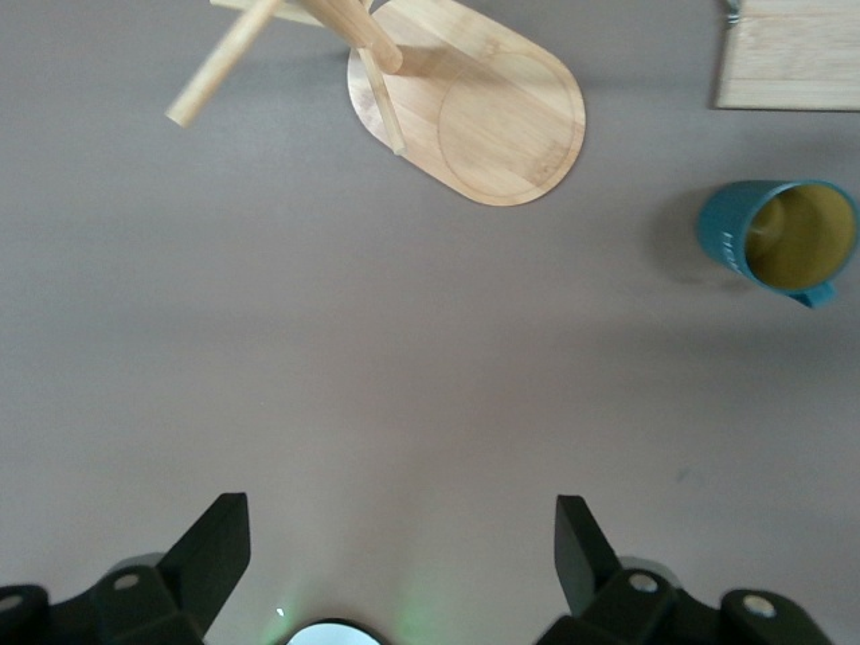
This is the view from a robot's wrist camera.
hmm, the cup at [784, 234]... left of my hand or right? Right
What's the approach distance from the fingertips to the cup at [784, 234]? 29.3 cm
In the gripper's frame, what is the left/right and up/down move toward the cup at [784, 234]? Right by 31.1 cm, up by 11.8 cm
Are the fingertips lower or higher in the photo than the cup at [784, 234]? Lower
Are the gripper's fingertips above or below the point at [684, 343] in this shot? Below
